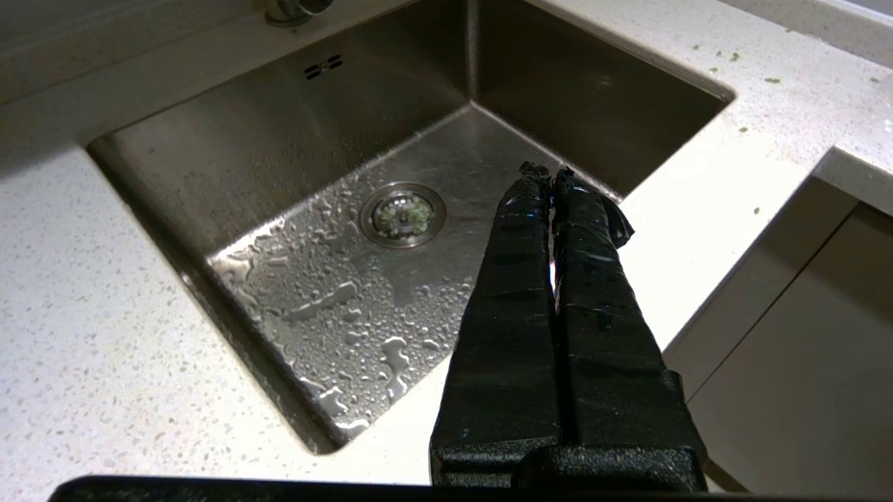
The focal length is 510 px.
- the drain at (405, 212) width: 0.114 m.
